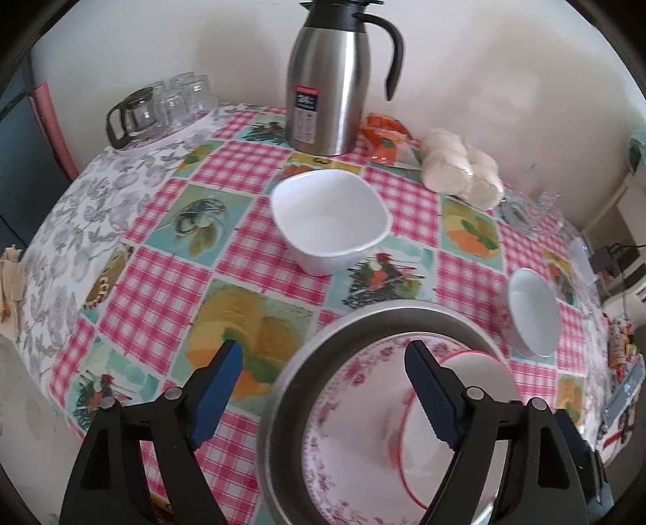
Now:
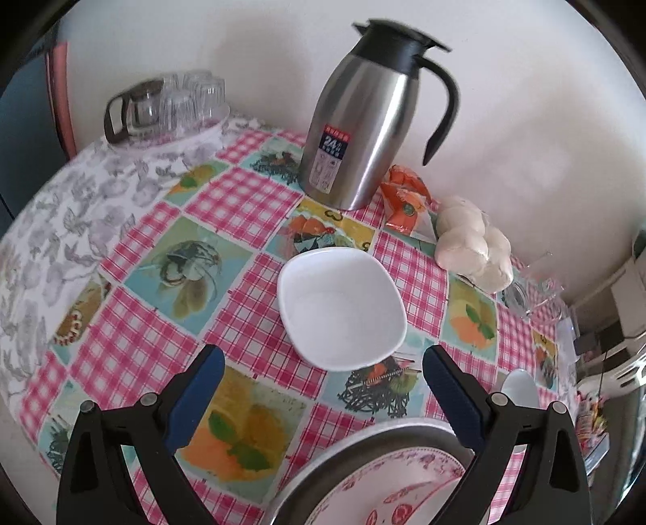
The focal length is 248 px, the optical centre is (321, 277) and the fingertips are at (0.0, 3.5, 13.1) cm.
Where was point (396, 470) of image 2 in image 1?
[404, 359]
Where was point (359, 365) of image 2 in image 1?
[347, 251]
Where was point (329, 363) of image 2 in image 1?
[321, 250]
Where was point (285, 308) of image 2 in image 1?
[280, 223]
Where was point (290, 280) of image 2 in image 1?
[282, 201]
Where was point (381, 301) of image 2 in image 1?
[366, 207]
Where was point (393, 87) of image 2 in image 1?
[345, 44]
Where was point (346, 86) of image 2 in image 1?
[306, 52]
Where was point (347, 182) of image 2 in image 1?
[328, 131]
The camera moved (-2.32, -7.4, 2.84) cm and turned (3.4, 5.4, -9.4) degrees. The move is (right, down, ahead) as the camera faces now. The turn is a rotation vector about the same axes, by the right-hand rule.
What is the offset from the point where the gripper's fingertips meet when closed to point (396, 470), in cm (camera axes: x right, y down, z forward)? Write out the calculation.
In image 1: (404, 359)
Lens distortion: too large to triangulate
Depth by eye ≈ 16.1 cm
Right of the camera ≈ 6.5 cm
Down from the camera ≈ 16.9 cm
Offset = (right, down, depth) - fingertips = (6.5, 16.9, 16.1) - (0.0, 3.5, 13.1) = (6.5, 13.4, 3.0) cm
Would the fingertips close on that exact spot? no
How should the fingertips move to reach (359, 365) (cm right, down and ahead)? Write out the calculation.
In image 1: (347, 251)
Lens distortion: small
Without the rotation = (347, 251) rotated by (-3.4, -5.4, 9.4) degrees = (326, 268)
Parallax in y = 268 - 365 = -97 px
Pixels from centre = 268 - 277 = -9 px
Depth = (focal length * move down - pixels from centre * move ahead) / parallax = (248 * (-7.4) - (-9) * 2.84) / (-97) = (-1835.2 - (-25.56)) / (-97) = -1809.64 / (-97) = 18.7 cm
Right of the camera ≈ 3.0 cm
Down from the camera ≈ 7.0 cm
Offset = (right, down, depth) - fingertips = (3.0, 7.0, 18.7) - (0.0, 3.5, 13.1) = (3.0, 3.5, 5.6) cm
Would the fingertips close on that exact spot? no
